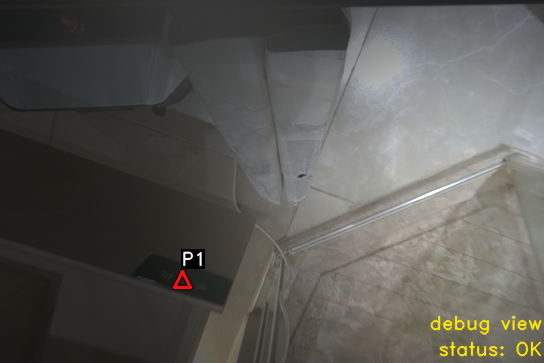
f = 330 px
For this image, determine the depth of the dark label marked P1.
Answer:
~34.8 centimetres
